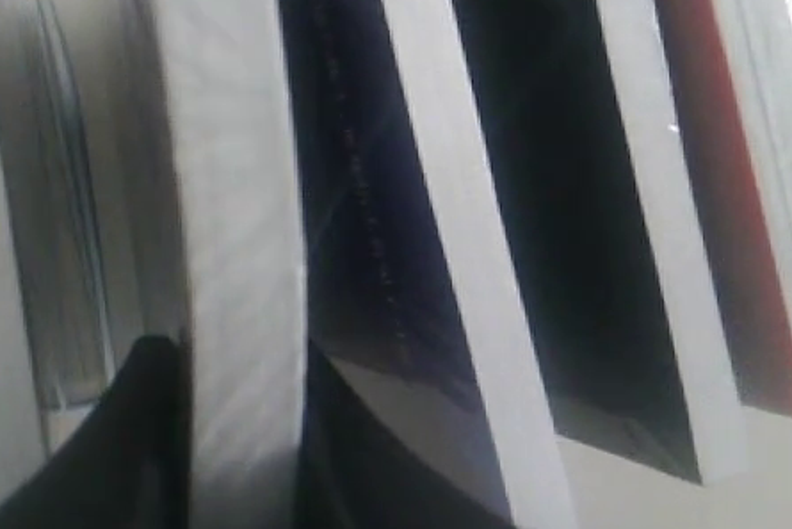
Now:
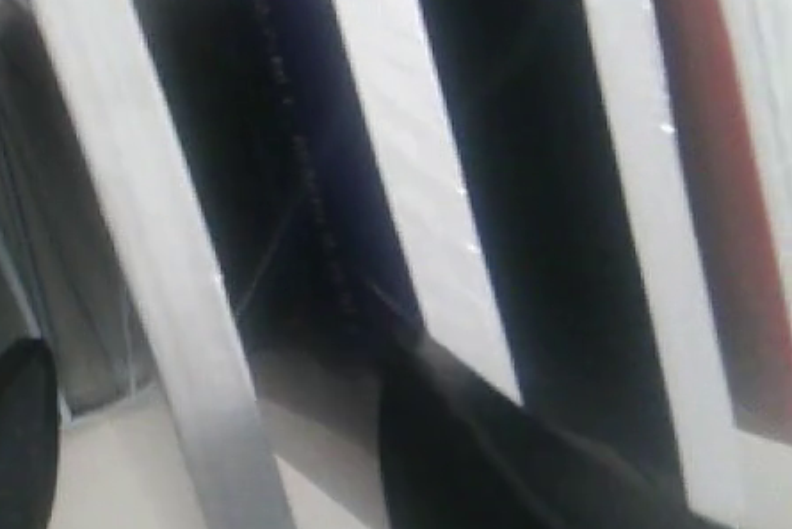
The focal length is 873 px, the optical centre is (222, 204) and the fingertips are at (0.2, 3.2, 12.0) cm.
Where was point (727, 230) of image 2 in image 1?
[728, 223]
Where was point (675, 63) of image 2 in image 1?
[680, 75]
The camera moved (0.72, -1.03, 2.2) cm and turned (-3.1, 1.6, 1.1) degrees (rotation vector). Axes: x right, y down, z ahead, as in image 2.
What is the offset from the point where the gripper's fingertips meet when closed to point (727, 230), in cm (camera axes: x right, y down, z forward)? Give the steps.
Match in image 1: (728, 223)
Lens distortion: small
Without the rotation = (728, 223) rotated by (3.1, -1.6, -1.1) degrees = (696, 166)
Parallax in y = 166 - 230 = -64 px
Pixels from centre = 166 - 204 = -38 px
Depth = (focal length * move down - pixels from centre * move ahead) / parallax = (873 * (-1.03) - (-38) * 2.2) / (-64) = (-899.19 - (-83.6)) / (-64) = -815.59 / (-64) = 12.7 cm
Right of the camera = (x - centre x) * depth / focal length = (727 - 222) * 12.7 / 873 = 7.3 cm
Down from the camera = (y - centre y) * depth / focal length = (230 - 204) * 12.7 / 873 = 0.4 cm
Offset = (right, down, depth) - fingertips = (7.3, 0.4, 12.7) - (0.2, 3.2, 12.0) = (7.1, -2.8, 0.7) cm
Would closing now pinch that exact spot? no
